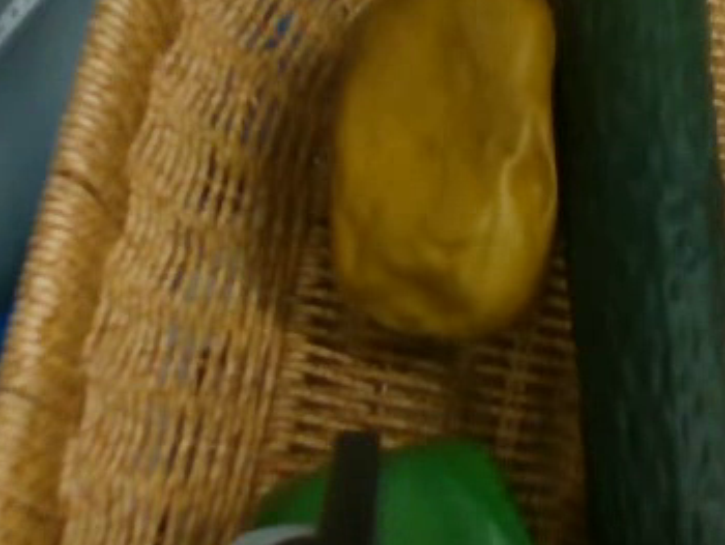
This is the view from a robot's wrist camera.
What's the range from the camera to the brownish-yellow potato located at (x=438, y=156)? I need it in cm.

About 28.1 centimetres.

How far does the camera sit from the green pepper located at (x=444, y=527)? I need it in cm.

About 24.7 centimetres.

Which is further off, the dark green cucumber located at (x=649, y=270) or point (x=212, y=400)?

Point (x=212, y=400).

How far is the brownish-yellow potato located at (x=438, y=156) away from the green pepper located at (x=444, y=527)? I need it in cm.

About 8.3 centimetres.

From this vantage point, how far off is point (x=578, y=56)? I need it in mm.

About 292 millimetres.

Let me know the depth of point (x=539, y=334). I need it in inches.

About 12.6 inches.

